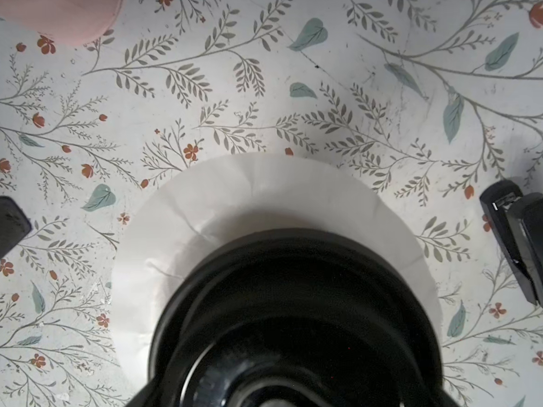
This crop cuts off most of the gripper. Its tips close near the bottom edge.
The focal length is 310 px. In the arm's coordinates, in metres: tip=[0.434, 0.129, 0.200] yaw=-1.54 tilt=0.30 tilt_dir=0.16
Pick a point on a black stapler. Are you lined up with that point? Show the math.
Black stapler: pixel (527, 223)
Spot straight below the gripper: (297, 394)
Error right in the image ≈ 0.159 m
Error up in the image ≈ 0.025 m
Image right, in the arm's axes = (cos(yaw), sin(yaw)) = (cos(-1.54), sin(-1.54)) = (0.031, -1.000)
Image up, in the arm's axes = (-sin(yaw), cos(yaw)) = (1.000, 0.031)
Move = error right · image right + error up · image up = 0.159 · (0.031, -1.000) + 0.025 · (1.000, 0.031) = (0.030, -0.158) m
Target = tip + move = (0.434, 0.129) + (0.030, -0.158) = (0.464, -0.029) m
Length of the move = √(0.030² + (-0.158)²) = 0.161 m
Lined up (within 0.02 m)? 0.161 ≥ 0.02, so no
